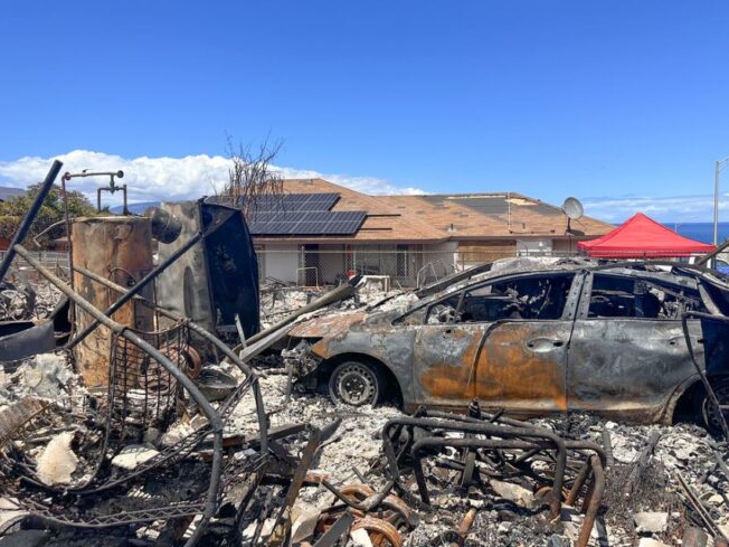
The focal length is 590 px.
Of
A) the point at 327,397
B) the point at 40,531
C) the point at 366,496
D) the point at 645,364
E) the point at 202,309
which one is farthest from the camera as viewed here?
the point at 202,309

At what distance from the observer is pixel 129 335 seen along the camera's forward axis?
310 centimetres

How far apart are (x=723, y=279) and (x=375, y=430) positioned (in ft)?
12.3

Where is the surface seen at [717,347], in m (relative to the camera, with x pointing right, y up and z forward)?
(3.19, -0.67, 5.31)

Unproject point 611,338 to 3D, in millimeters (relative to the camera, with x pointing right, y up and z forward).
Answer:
(2340, -616, 5586)

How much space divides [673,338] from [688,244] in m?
13.3

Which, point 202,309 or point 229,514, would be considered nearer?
point 229,514

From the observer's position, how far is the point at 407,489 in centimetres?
435

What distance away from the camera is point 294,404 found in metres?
6.59

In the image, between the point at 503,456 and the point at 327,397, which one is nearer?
the point at 503,456

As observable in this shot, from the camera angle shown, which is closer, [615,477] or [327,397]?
[615,477]

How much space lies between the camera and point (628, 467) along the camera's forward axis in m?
4.47

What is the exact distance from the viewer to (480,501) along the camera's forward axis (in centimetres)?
421

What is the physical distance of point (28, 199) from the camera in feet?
97.2

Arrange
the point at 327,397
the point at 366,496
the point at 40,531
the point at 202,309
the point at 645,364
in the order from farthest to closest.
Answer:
the point at 202,309 → the point at 327,397 → the point at 645,364 → the point at 366,496 → the point at 40,531

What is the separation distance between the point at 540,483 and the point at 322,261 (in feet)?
62.8

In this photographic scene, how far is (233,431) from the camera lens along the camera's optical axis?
5845mm

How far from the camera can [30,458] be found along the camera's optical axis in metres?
3.91

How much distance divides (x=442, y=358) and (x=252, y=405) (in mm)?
2388

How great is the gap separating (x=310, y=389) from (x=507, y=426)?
336cm

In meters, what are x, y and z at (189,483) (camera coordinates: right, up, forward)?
(-1.13, -1.36, 3.86)

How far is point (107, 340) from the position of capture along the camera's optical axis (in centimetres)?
724

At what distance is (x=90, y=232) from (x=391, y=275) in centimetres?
1651
